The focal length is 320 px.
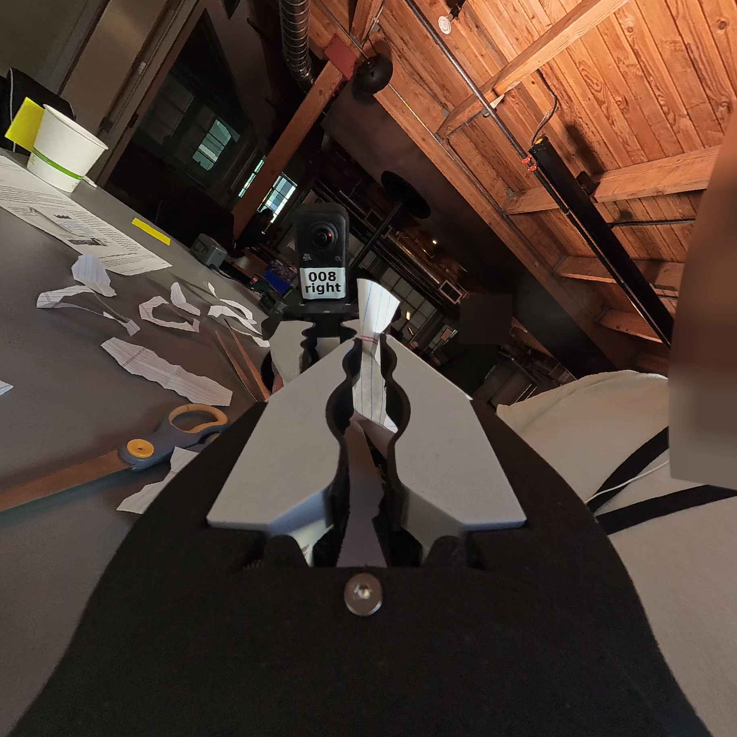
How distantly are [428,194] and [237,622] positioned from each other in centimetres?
464.8

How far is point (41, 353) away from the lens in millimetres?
258

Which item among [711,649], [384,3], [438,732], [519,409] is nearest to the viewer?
[438,732]

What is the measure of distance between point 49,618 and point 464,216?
15.775ft

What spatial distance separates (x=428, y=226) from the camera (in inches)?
164.94

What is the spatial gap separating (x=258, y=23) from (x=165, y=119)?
179.0 cm

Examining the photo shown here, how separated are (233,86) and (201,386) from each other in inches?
244.99

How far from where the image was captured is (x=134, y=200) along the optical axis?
4149 millimetres

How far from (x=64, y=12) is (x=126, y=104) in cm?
113.7

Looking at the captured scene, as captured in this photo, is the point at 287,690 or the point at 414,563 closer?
the point at 287,690

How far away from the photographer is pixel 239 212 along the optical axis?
374.8 centimetres

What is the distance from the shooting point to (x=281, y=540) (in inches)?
2.40

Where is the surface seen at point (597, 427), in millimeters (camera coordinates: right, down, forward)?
(252, 64, 352)

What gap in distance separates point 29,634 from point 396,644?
0.183 meters

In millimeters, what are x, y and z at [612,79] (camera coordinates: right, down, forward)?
(1721, -2037, 2243)

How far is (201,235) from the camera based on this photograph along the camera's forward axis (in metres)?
0.832

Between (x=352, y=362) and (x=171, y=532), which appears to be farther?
(x=352, y=362)

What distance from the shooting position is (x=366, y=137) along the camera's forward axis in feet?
12.171

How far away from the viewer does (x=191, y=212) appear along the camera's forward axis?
9.394ft

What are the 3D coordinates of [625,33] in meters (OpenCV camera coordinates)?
(1.596, -2.073, 1.971)

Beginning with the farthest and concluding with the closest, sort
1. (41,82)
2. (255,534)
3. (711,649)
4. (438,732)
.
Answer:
(41,82)
(711,649)
(255,534)
(438,732)

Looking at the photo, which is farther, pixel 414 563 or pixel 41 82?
pixel 41 82

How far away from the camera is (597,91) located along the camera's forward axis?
7.832 ft
